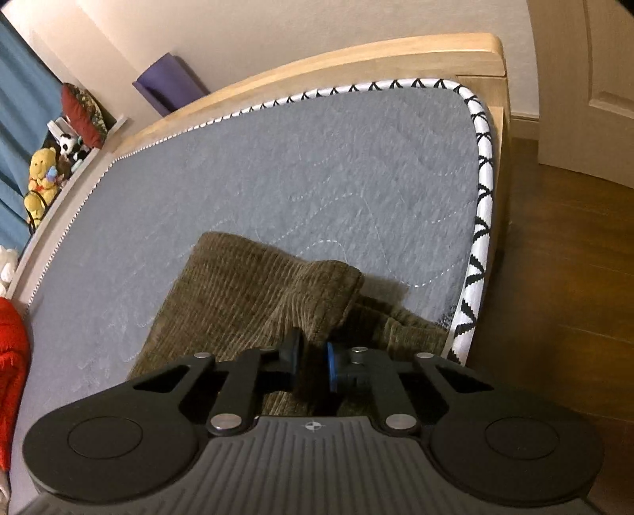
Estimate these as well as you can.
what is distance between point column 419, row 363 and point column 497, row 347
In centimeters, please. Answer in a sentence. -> The vector from point column 419, row 363 to point column 497, row 347 has a length of 55.1 cm.
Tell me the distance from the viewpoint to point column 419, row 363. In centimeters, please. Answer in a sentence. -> In this image, the depth of point column 419, row 363 is roughly 8.3 cm.
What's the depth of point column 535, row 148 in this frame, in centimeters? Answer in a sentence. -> Seen from the camera, point column 535, row 148 lies at a depth of 62.5 cm.
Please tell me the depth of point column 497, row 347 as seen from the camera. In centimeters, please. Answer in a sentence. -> Along the camera's viewing axis, point column 497, row 347 is 49.7 cm out.
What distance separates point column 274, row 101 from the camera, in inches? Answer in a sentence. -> Point column 274, row 101 has a depth from the camera of 18.0 in.
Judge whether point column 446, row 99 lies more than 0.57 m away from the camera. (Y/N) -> N.
